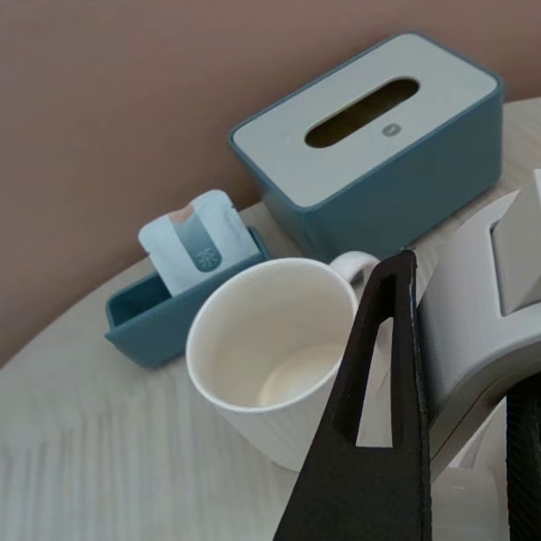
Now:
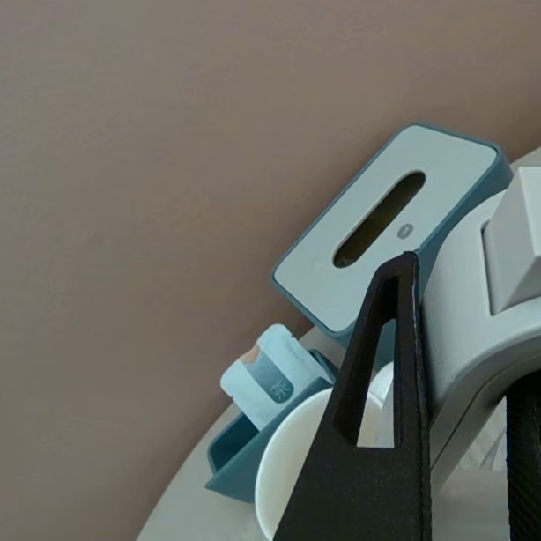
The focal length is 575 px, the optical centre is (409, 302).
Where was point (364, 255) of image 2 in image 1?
[342, 142]
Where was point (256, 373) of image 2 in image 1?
[184, 234]
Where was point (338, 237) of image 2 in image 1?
[314, 118]
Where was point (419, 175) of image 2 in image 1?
[412, 83]
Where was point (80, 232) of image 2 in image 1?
[24, 8]
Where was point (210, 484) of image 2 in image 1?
[108, 337]
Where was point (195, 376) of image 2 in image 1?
[103, 223]
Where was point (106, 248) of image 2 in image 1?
[48, 40]
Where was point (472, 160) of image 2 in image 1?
[471, 84]
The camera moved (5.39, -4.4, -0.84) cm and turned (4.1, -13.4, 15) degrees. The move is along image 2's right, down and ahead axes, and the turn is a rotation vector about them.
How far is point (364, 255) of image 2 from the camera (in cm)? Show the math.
Same point in image 1: (342, 142)
Lens distortion: small
Without the rotation = (342, 142) rotated by (-4.1, 13.4, -15) degrees = (443, 191)
Parallax in x = 443 - 364 = 79 px
Pixels from centre = 443 - 409 = 34 px
Depth = (focal length * move right - pixels from centre * move ahead) / parallax = (575 * 5.39 - 34 * (-0.84)) / 79 = (3099.25 - (-28.56)) / 79 = 3127.81 / 79 = 39.6 cm
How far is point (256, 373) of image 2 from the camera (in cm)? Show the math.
Same point in image 1: (184, 234)
Lens distortion: small
Without the rotation = (184, 234) rotated by (-4.1, 13.4, -15) degrees = (324, 318)
Parallax in x = 324 - 256 = 68 px
Pixels from centre = 324 - 409 = -85 px
Depth = (focal length * move right - pixels from centre * move ahead) / parallax = (575 * 5.39 - (-85) * (-0.84)) / 68 = (3099.25 - 71.4) / 68 = 3027.85 / 68 = 44.5 cm
